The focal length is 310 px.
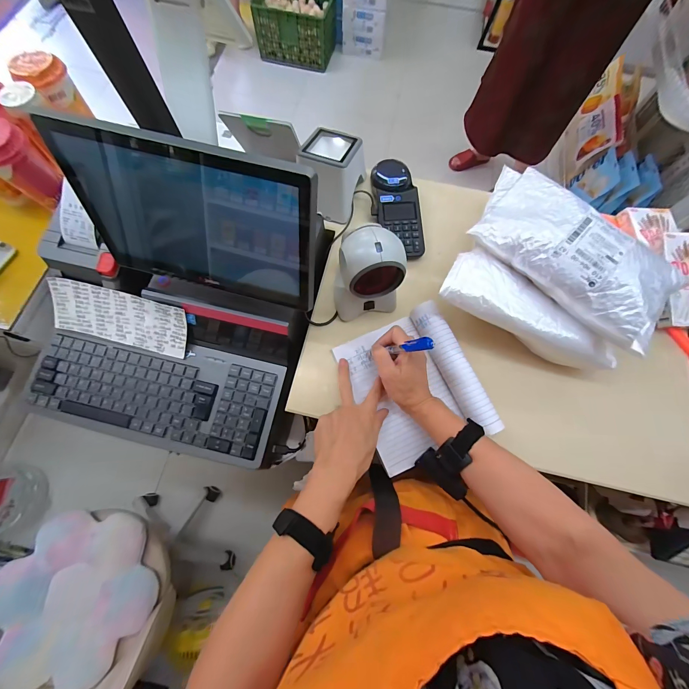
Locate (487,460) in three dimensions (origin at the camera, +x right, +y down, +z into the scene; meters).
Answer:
(0.164, 0.133, 0.355)

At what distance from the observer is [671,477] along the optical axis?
0.46 m

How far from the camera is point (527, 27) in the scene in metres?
1.04

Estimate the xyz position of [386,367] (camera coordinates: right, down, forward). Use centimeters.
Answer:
(5.7, 3.0, 41.5)

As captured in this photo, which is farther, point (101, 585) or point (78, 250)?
point (101, 585)

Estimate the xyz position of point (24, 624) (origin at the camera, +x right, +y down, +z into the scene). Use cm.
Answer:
(-72.5, 63.3, 70.0)

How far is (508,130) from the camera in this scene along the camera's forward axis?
1.32 metres

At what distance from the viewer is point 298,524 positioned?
314mm

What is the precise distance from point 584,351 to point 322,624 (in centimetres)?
45.8

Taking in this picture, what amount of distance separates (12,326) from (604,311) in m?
0.91

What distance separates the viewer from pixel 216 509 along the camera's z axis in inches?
46.59

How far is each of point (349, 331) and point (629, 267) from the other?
39.2cm

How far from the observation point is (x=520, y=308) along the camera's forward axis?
42.9cm

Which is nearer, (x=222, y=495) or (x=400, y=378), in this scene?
(x=400, y=378)

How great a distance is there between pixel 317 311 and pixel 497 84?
4.398ft

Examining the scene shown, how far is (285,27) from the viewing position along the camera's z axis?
173.2 centimetres

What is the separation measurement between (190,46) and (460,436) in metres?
0.64

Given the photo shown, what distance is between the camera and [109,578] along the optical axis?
72.9 cm

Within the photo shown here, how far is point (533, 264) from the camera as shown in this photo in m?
0.43

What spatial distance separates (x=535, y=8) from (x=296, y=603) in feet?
5.38

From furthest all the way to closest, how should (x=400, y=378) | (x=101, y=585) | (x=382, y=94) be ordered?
(x=382, y=94) > (x=101, y=585) > (x=400, y=378)

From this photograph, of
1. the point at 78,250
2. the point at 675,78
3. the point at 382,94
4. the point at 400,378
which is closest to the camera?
the point at 400,378
